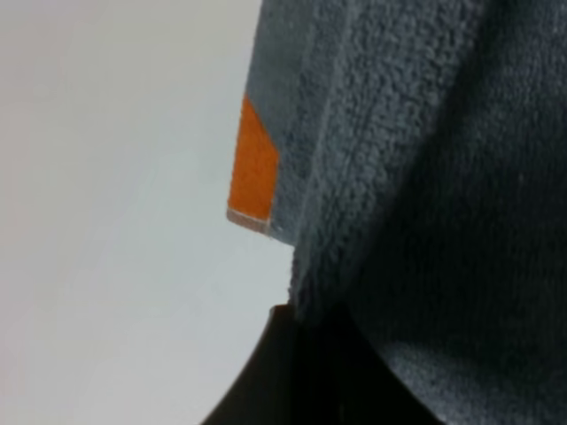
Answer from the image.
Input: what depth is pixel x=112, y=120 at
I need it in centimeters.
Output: 23.0 cm
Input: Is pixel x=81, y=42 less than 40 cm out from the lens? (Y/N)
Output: Y
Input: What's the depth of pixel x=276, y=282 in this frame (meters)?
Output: 0.216 m
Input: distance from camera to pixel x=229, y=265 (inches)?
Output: 8.8 in
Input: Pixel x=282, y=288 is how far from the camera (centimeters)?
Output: 21.6 cm
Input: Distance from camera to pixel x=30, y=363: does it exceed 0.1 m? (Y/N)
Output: Y
